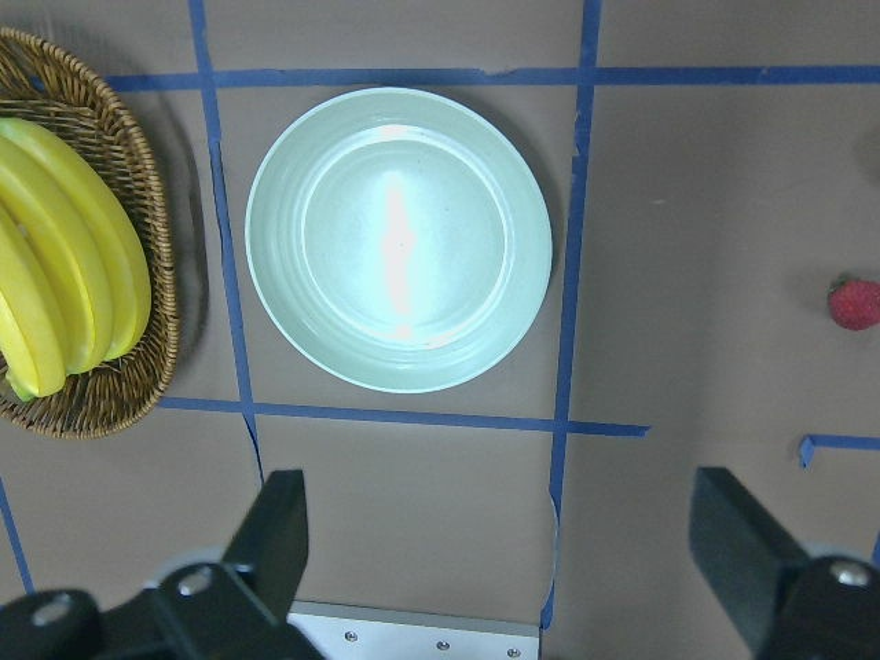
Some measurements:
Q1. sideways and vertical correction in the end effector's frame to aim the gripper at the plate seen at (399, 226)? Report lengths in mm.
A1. Go 51 mm left and 50 mm up.

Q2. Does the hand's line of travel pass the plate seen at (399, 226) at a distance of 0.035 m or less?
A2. no

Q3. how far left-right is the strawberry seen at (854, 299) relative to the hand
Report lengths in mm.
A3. About 226 mm right.

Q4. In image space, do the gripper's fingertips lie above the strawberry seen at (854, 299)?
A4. No.

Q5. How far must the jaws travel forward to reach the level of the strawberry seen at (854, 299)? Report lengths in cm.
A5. Roughly 23.8 cm.

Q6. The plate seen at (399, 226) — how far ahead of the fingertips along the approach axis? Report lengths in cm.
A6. 27.5 cm along the approach axis.

